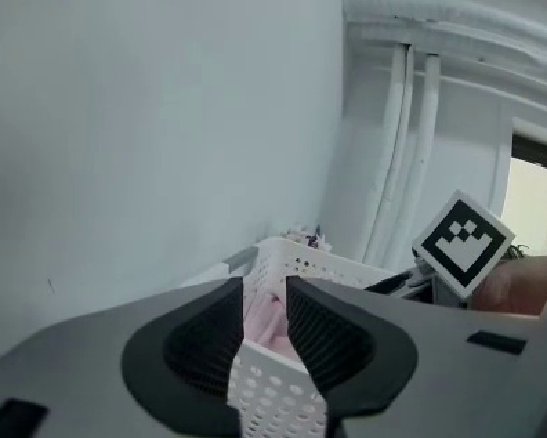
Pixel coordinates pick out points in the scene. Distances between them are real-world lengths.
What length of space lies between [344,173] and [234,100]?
3.720ft

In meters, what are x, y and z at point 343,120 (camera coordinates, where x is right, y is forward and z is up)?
(0.477, 1.255, 0.644)

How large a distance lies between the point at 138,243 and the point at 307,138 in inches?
26.26

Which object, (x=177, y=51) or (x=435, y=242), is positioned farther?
(x=177, y=51)

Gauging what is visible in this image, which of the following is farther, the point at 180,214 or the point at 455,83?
the point at 455,83

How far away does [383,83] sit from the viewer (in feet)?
3.613

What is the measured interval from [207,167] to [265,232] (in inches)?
14.39

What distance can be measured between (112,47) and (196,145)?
181 mm

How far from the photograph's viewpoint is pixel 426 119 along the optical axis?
88.1 centimetres

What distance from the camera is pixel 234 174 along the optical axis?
41.5 cm

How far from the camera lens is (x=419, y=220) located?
44.95 inches

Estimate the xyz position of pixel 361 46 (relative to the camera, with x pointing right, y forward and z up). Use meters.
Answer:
(0.573, 0.975, 1.060)

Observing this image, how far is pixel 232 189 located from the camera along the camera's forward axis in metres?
0.431

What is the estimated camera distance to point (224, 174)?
0.388m

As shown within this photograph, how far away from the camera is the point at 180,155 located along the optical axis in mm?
279

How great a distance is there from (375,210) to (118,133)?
44.99 inches

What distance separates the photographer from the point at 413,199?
3.181 feet

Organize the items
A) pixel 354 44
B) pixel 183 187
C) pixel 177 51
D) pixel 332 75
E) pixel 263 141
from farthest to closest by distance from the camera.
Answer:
1. pixel 354 44
2. pixel 332 75
3. pixel 263 141
4. pixel 183 187
5. pixel 177 51

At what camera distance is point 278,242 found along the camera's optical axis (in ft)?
1.251

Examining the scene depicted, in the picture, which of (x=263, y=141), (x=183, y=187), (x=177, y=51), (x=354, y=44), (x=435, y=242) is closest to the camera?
(x=435, y=242)

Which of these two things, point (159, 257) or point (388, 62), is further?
point (388, 62)

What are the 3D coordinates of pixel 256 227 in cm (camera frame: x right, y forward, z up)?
(-4.8, 59.2, -2.4)

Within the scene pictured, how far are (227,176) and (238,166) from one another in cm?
3.8
